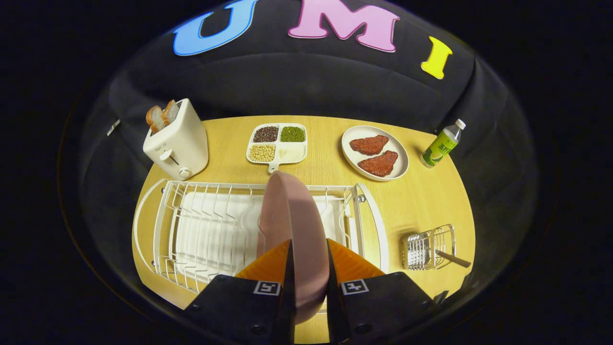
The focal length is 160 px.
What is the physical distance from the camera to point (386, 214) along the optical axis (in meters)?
0.315

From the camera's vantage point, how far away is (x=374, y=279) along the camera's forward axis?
64 mm

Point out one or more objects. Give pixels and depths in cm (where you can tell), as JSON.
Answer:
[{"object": "spoon handle", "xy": [452, 259]}, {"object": "small wire basket", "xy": [428, 248]}, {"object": "pink plate", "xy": [292, 225]}, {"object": "small bottle", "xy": [443, 143], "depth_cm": 31.9}, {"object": "white toaster", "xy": [178, 141]}, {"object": "white wire dish rack", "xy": [211, 230]}]

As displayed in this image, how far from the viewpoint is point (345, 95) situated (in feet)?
1.553

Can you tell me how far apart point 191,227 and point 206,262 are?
0.312ft

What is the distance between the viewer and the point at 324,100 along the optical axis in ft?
1.605

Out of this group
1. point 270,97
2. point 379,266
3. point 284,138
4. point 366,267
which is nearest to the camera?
point 366,267

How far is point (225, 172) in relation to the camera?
1.121 feet

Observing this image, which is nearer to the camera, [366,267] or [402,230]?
[366,267]

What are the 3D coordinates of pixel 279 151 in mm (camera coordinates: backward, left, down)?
(-374, 77, -76)

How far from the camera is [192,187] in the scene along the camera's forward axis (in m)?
0.301

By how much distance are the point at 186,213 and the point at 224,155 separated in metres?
0.199

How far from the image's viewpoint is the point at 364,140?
1.357 ft

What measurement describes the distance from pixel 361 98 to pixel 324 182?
0.402 metres

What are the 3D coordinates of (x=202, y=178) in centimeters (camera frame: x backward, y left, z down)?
(-32.7, 27.0, 0.1)

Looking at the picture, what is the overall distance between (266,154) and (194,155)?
0.591 ft

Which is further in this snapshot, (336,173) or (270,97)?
(270,97)

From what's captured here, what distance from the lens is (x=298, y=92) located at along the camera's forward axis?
45.1 cm
